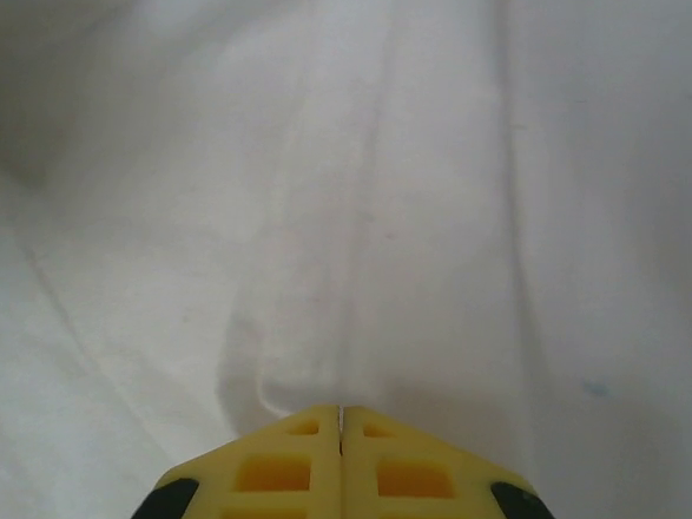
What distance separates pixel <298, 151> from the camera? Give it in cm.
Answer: 12.8 centimetres
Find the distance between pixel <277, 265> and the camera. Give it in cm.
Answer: 12.3 centimetres
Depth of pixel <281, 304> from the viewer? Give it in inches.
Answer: 4.8 inches
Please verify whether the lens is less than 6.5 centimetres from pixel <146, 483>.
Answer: Nope
